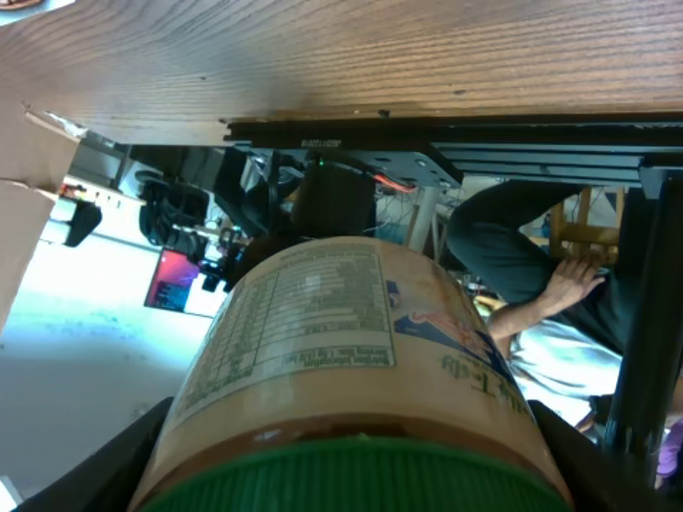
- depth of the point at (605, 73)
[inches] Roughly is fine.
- About 8 inches.
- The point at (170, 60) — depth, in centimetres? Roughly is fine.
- About 36 centimetres.
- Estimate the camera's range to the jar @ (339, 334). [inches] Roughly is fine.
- About 3 inches.
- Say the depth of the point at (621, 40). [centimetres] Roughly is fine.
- About 18 centimetres.
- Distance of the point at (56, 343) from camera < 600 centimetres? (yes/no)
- Yes.
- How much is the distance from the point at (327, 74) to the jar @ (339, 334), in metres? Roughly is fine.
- About 0.26 metres.
